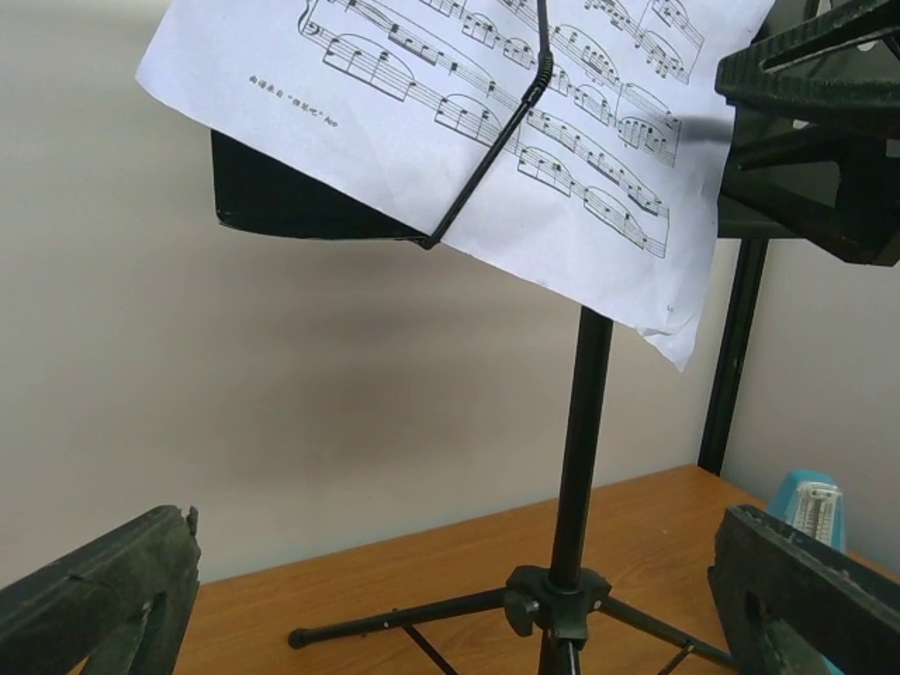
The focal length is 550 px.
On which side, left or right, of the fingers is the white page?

Left.

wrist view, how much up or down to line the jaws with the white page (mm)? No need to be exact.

Up: 68 mm.

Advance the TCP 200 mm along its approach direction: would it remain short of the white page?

Nope.

